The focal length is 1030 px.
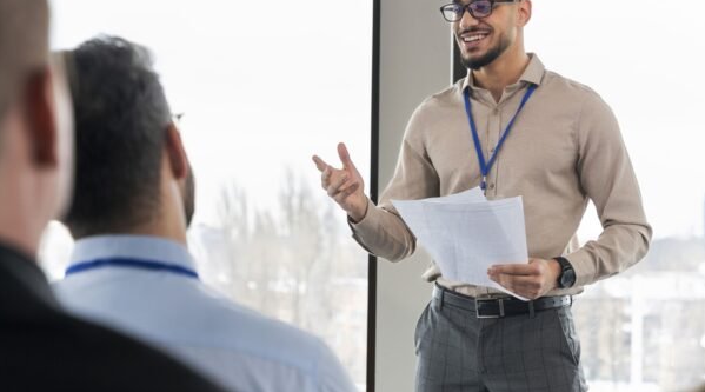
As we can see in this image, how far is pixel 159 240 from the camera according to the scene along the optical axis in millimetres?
1304

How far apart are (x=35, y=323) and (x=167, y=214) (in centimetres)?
79

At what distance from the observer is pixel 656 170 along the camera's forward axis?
364 cm

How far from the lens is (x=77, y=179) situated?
1324 mm

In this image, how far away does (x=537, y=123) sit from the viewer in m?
3.02

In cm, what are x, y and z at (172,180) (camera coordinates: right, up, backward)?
(-24, 2, -138)

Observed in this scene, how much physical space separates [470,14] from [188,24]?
4.37 feet

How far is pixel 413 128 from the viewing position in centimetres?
326

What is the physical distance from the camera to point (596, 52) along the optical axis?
12.1ft

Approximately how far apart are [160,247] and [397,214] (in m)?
1.92

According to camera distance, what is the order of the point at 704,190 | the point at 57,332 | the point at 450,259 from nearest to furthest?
1. the point at 57,332
2. the point at 450,259
3. the point at 704,190

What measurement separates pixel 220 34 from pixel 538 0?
1216 millimetres

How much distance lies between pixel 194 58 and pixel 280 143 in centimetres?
48

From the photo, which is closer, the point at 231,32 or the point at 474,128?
the point at 474,128

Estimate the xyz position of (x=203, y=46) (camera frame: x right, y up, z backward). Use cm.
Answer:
(-58, 58, -401)

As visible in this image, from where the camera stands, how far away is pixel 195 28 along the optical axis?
401 centimetres

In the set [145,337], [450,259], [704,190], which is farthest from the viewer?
[704,190]

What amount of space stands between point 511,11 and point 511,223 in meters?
0.81

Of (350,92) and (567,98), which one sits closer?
(567,98)

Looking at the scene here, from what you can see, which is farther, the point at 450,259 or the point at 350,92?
the point at 350,92

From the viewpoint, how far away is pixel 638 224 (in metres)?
2.92

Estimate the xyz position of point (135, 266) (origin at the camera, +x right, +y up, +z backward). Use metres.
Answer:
(-0.27, -0.09, -1.29)

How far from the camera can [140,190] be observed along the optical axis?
133 centimetres
